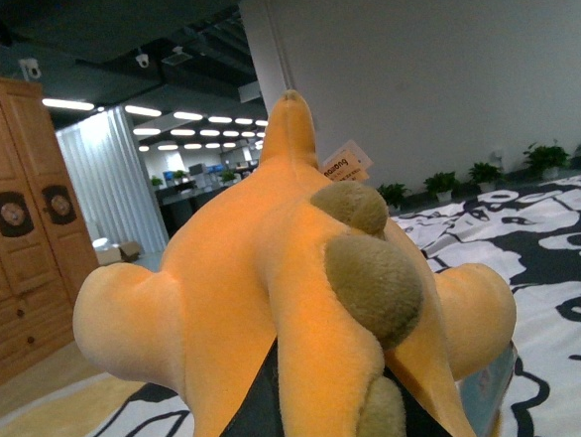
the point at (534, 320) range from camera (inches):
20.0
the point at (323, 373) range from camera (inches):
2.5
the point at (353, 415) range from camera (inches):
2.3
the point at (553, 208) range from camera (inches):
40.7
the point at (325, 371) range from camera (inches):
2.5
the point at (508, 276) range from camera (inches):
27.0
